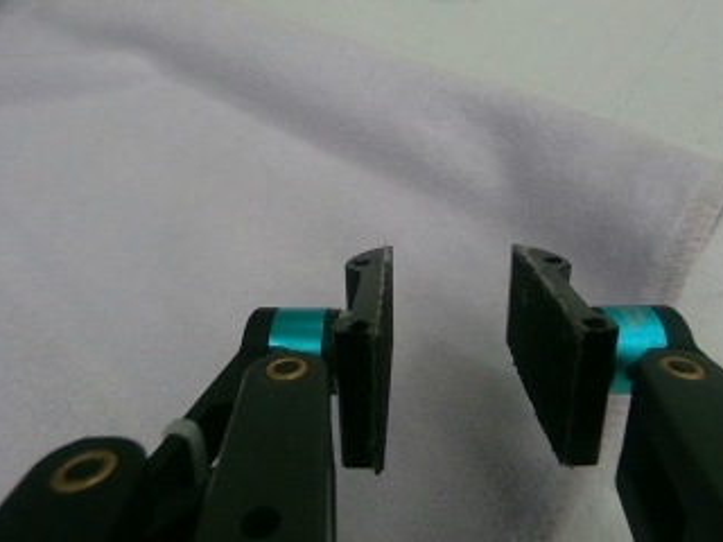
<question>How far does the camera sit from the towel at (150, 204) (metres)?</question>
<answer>About 0.176 m</answer>
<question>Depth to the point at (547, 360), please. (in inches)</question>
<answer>About 3.2 in</answer>
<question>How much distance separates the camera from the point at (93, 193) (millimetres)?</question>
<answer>About 185 mm</answer>
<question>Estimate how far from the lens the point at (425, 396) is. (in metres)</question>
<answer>About 0.122 m</answer>
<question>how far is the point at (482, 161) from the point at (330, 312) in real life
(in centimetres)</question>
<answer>About 9.3 cm</answer>
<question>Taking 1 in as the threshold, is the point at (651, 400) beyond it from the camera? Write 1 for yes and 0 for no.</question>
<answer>1</answer>
